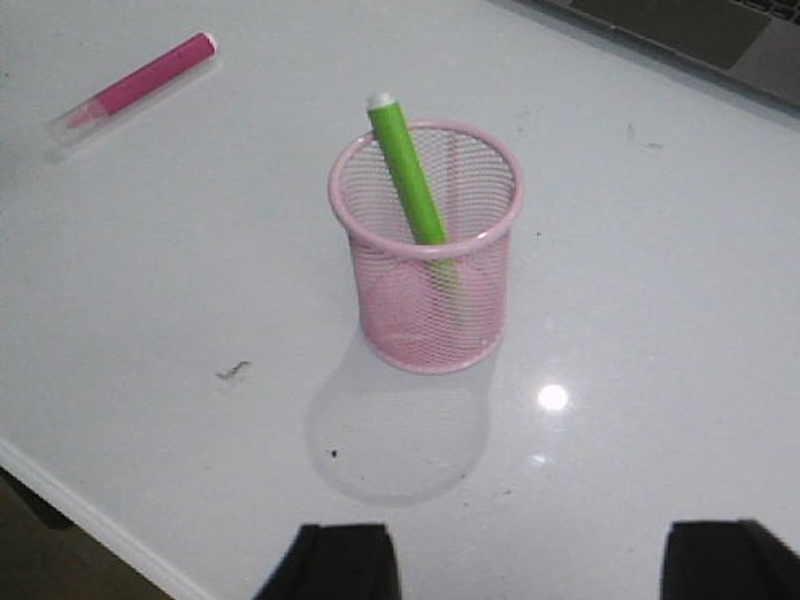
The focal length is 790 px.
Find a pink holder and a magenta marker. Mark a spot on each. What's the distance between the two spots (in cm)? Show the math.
Pink holder: at (431, 318), depth ≈ 38.4 cm
Magenta marker: at (87, 116), depth ≈ 51.7 cm
Gap in the image plane ≈ 27.2 cm
Depth gap = 51.7 - 38.4 = 13.3 cm
Total distance = sqrt(gap in the image plane^2 + depth gap^2) = sqrt(27.2^2 + 13.3^2) = 30.3 cm
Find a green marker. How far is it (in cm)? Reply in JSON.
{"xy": [389, 121], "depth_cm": 36.5}
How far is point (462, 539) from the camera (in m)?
0.371
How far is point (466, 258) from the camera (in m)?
0.352
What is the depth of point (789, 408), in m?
0.422
